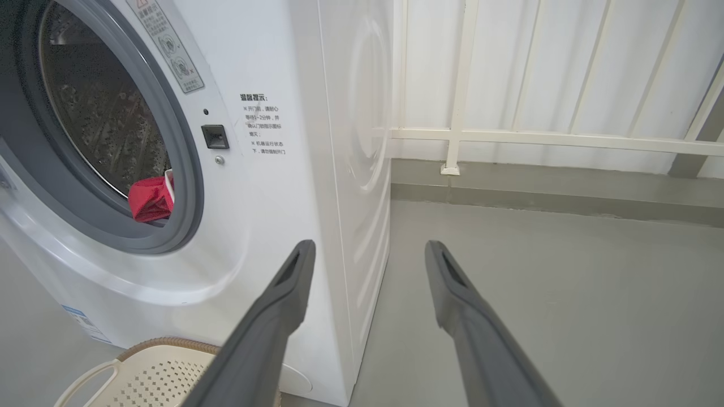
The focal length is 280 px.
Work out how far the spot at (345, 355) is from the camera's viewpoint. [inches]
16.1 in
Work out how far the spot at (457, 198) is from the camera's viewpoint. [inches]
42.3 in
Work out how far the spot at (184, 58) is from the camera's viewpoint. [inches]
8.8 in
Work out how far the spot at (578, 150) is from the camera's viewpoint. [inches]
44.0 in
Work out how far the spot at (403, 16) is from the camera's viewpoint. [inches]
38.7 in
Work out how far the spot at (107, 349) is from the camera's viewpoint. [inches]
23.9 in
